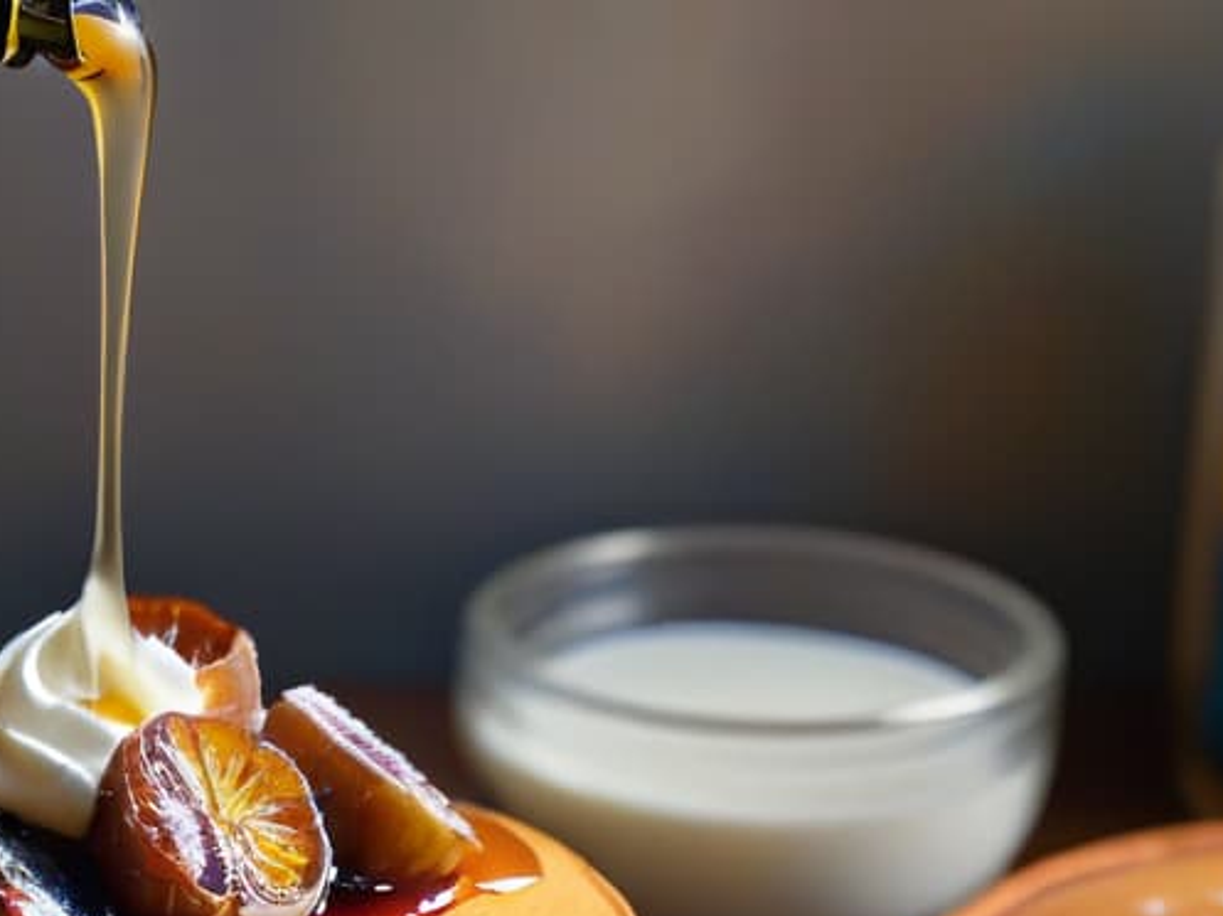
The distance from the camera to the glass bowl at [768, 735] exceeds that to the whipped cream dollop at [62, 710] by 0.202 metres.
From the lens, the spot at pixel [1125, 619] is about 0.863 metres away.
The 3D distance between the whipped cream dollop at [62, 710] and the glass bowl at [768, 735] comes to 0.228 metres.
